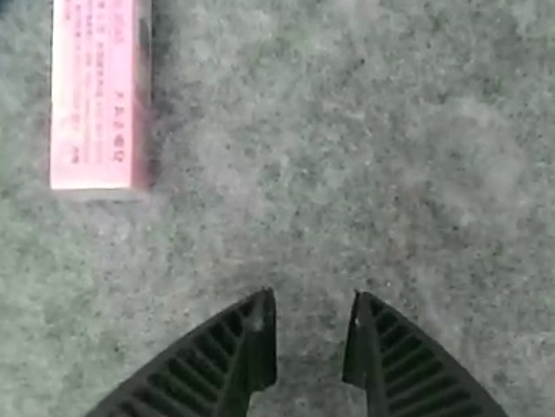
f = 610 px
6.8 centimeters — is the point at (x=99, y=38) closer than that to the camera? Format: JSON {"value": false}
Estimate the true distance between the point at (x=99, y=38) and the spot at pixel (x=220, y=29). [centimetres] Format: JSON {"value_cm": 2.7}
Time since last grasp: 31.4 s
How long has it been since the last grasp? 31.4 s
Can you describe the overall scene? A pink box with small printed text lies near the upper left on a mottled grey-green surface. Two dark, ridged gripper fingers reach in from the bottom edge, with a gap between them. Most of the surface is empty, apart from a bit of something dark at the top left corner.
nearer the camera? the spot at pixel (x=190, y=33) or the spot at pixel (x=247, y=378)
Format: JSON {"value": "spot at pixel (x=247, y=378)"}
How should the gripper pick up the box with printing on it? Gently, by its long sides
